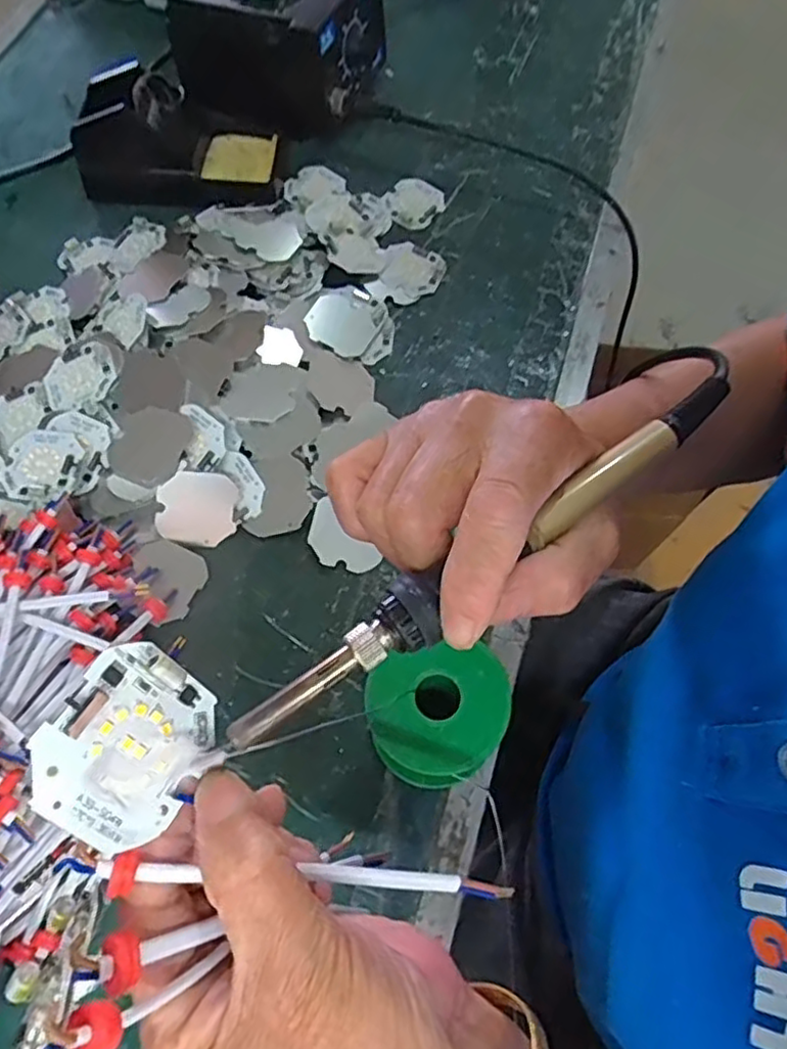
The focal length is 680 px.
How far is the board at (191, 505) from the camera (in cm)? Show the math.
Opposite edges: (156, 497), (239, 497)
Physical size ≈ 5.1 cm
Size in the image = 239 - 156 = 83 px
Distance from the camera = focal length * physical size / size in the image = 680 * 5.1 / 83 = 41.8 cm
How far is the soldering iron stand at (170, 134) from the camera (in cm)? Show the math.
Opposite edges: (69, 136), (277, 137)
Physical size ≈ 15.9 cm
Size in the image = sqrt((277 - 69)^2 + (137 - 136)^2) = 208 px
Distance from the camera = focal length * physical size / size in the image = 680 * 15.9 / 208 = 52.0 cm
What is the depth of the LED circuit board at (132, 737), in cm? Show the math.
Opposite edges: (187, 672), (58, 829)
Physical size ≈ 5.4 cm
Size in the image = sqrt((187 - 58)^2 + (829 - 672)^2) = 203 px
Distance from the camera = focal length * physical size / size in the image = 680 * 5.4 / 203 = 18.1 cm
